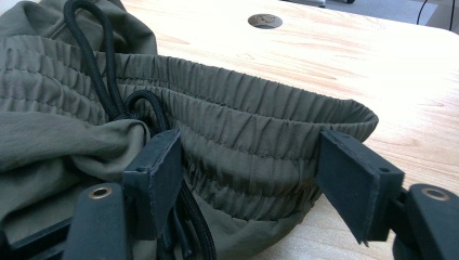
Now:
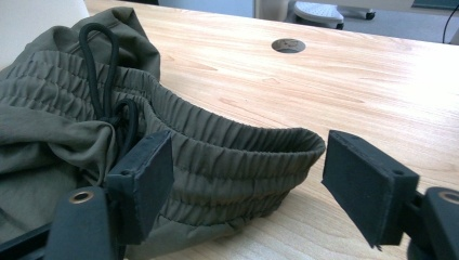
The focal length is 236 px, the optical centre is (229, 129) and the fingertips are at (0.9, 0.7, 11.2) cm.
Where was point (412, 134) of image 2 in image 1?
[380, 111]
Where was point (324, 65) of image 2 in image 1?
[300, 42]
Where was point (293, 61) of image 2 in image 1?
[270, 37]
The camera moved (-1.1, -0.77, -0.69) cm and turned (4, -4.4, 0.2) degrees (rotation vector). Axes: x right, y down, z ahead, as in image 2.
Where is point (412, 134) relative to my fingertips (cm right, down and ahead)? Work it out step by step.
Same point in image 1: (380, 111)
Lens distortion: small
Without the rotation = (380, 111) rotated by (-4, 4.4, -0.2) degrees = (406, 126)
Shift in y = 126 - 134 = -8 px, too small to triangulate
Depth ≈ 21.3 cm
Right of the camera ≈ 16.8 cm
Down from the camera ≈ 0.5 cm
Offset = (right, down, depth) - fingertips = (16.8, 0.5, 21.3) - (0.9, 0.7, 11.2) = (15.9, -0.2, 10.1) cm
Between the fingers? no
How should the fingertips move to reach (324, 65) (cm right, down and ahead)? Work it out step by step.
Same point in image 1: (300, 42)
Lens distortion: small
Without the rotation = (300, 42) rotated by (-4, 4.4, -0.2) degrees = (318, 58)
Shift in y = 58 - 65 = -7 px, too small to triangulate
Depth ≈ 30.5 cm
Right of the camera = (x - centre x) × depth / focal length = (324 - 229) × 30.5 / 236 = 12.3 cm
Down from the camera = (y - centre y) × depth / focal length = (65 - 129) × 30.5 / 236 = -8.3 cm
Offset = (right, down, depth) - fingertips = (12.3, -8.3, 30.5) - (0.9, 0.7, 11.2) = (11.4, -9.0, 19.3) cm
Between the fingers? no
